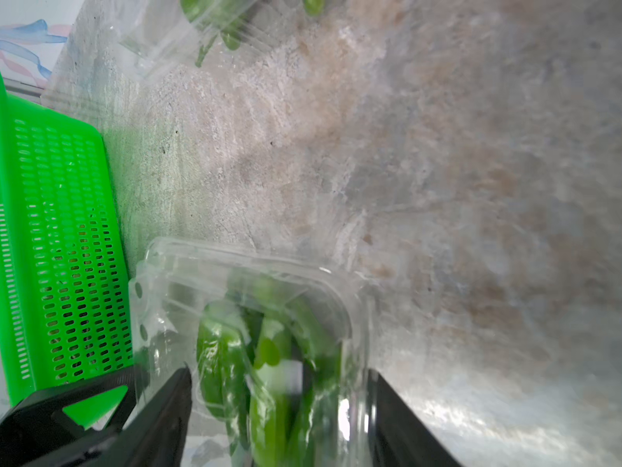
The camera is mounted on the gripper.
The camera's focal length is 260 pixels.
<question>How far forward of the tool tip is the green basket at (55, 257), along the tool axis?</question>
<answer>151 mm</answer>
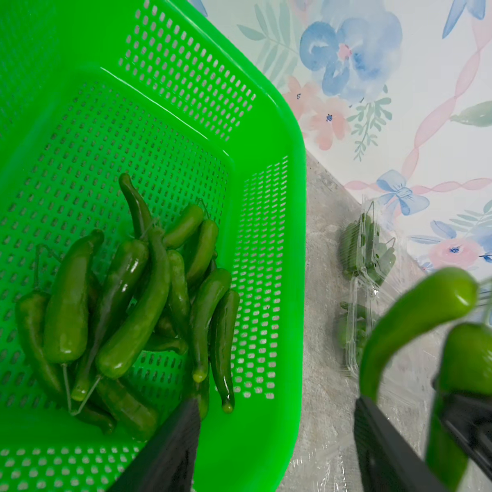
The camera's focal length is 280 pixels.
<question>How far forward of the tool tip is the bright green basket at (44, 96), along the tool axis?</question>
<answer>199 mm</answer>
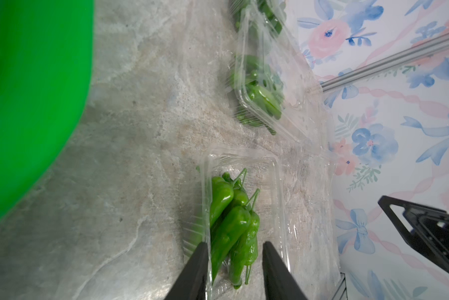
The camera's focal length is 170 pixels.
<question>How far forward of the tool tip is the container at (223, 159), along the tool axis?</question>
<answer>134 mm</answer>
